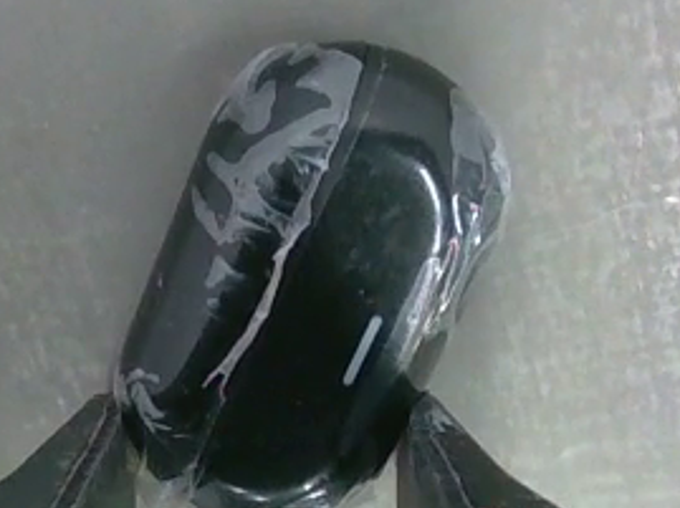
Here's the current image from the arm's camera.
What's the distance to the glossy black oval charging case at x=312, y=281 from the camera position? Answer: about 0.121 meters
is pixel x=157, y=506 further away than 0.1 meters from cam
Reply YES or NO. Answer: YES
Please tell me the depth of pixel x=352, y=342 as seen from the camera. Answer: about 0.123 meters
